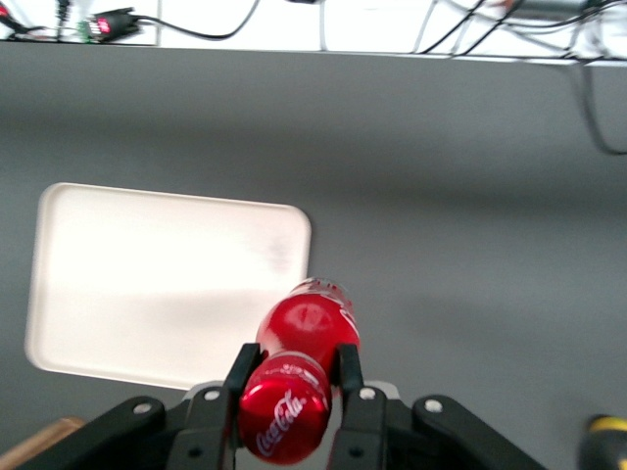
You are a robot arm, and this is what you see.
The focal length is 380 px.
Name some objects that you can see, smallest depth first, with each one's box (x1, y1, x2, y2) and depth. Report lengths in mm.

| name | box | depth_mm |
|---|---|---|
| black cable | [579, 61, 627, 157] | 486 |
| white rectangular tray | [25, 183, 311, 389] | 520 |

